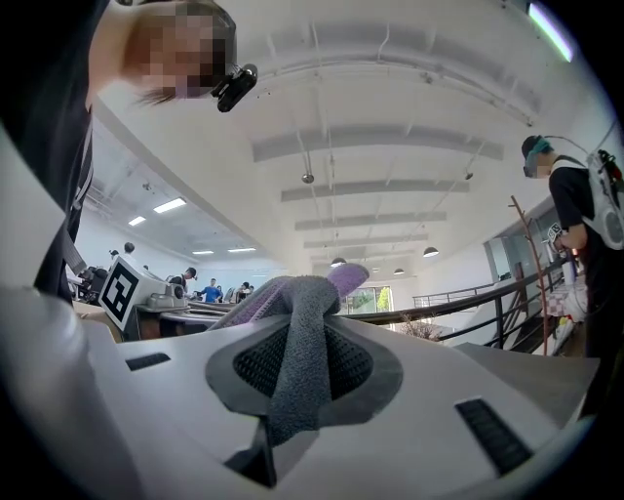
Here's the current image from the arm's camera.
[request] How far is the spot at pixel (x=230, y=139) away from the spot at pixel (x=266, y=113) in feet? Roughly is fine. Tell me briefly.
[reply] About 2 ft apart.
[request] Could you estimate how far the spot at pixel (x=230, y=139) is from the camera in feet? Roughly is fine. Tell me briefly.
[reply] About 6 ft.
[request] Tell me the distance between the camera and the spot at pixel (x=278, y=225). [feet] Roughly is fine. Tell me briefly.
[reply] Estimated at 13 ft.
